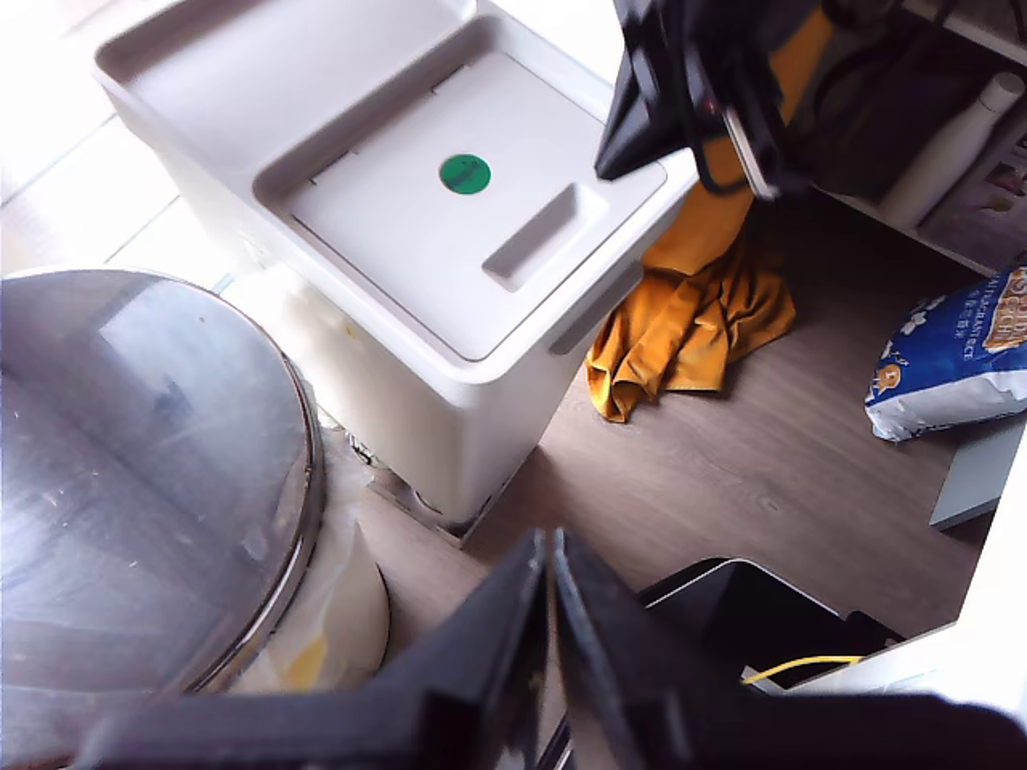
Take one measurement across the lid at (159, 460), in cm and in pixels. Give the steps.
True size ≈ 24.6 cm
Endpoints: (159, 276), (159, 692)
Apparent size = 692 − 276 = 416 px
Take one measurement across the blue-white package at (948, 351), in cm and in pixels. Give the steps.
True size ≈ 20.9 cm
Endpoints: (936, 299), (966, 422)
Apparent size = √((966 − 936)² + (422 − 299)²) = 127 px
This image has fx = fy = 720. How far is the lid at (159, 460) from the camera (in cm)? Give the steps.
Distance from the camera = focal length × true size ÷ apparent size = 720 × 24.6 ÷ 416 = 42.6 cm
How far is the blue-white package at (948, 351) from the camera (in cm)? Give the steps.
Distance from the camera = focal length × true size ÷ apparent size = 720 × 20.9 ÷ 127 = 118.5 cm
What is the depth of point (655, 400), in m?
1.22
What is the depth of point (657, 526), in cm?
112.3
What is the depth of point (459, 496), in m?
0.77
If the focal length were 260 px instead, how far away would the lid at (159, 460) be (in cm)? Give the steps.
Distance from the camera = focal length × true size ÷ apparent size = 260 × 24.6 ÷ 416 = 15.4 cm
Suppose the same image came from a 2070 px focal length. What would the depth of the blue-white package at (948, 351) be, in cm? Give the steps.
Distance from the camera = focal length × true size ÷ apparent size = 2070 × 20.9 ÷ 127 = 340.7 cm
